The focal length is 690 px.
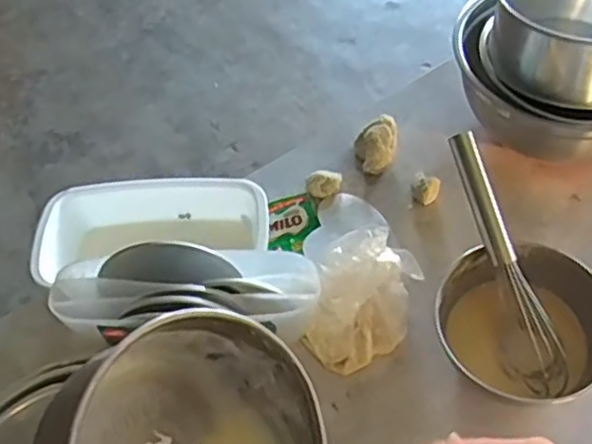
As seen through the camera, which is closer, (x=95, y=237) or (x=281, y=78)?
(x=95, y=237)

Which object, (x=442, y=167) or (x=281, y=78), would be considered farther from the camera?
(x=281, y=78)

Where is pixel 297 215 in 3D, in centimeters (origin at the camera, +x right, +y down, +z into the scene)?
(0.2, -0.7, 75.9)

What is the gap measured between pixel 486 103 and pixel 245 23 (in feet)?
4.773

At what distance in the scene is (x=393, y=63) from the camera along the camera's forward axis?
5.968 ft

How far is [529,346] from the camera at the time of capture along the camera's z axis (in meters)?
0.615

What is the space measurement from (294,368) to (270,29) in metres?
1.798

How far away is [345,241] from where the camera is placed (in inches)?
24.87

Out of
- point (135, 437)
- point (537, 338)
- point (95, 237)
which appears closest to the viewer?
point (135, 437)

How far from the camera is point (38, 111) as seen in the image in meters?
1.840

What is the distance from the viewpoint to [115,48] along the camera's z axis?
78.08 inches

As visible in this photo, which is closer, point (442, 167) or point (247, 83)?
point (442, 167)

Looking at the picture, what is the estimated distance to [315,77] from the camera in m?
1.900

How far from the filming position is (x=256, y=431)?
38.3 centimetres

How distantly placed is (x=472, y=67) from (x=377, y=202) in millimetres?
183

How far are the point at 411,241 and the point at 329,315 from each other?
152 millimetres

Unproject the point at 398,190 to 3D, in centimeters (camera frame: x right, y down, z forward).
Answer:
(12.0, -3.7, 79.7)

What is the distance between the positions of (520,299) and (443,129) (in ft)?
0.918

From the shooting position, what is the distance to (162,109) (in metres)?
1.859

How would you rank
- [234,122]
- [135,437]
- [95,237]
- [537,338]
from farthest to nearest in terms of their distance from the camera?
[234,122] > [95,237] > [537,338] > [135,437]

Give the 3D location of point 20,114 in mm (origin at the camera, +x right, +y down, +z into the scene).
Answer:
(-715, -279, 1833)

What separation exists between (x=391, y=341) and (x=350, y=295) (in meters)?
0.083

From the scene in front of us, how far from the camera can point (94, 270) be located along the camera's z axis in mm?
632
